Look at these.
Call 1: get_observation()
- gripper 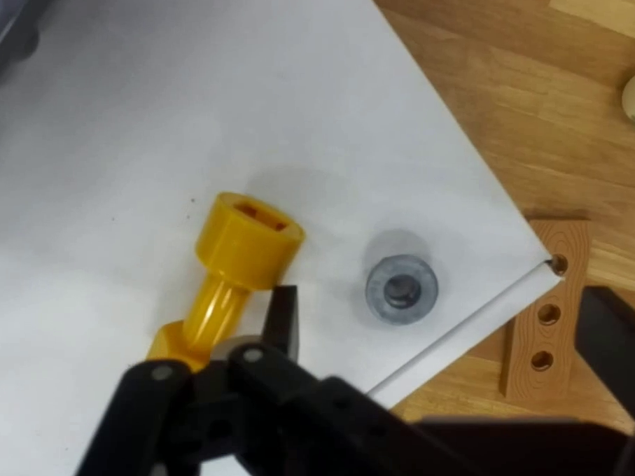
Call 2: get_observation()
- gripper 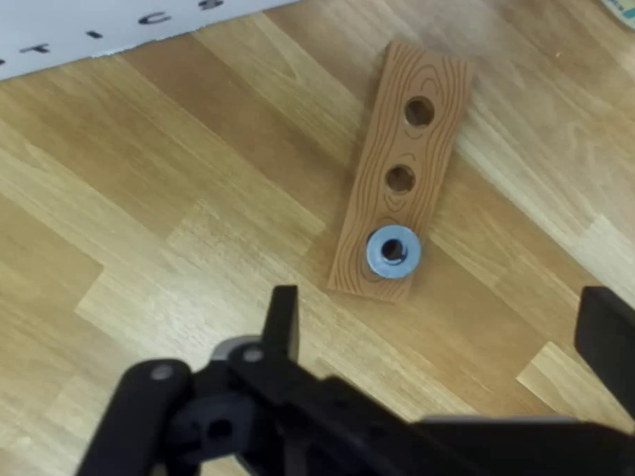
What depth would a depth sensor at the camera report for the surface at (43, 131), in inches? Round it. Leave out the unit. 9
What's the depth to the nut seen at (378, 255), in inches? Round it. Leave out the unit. 9
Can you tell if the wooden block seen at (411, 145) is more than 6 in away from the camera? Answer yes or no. yes
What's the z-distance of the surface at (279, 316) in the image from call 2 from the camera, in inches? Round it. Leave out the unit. 5
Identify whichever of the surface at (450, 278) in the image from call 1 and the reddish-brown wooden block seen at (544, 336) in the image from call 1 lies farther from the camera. reddish-brown wooden block seen at (544, 336) in the image from call 1
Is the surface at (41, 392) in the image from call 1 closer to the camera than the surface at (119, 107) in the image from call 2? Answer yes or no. yes
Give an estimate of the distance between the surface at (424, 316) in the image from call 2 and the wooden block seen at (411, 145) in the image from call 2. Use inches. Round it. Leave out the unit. 3
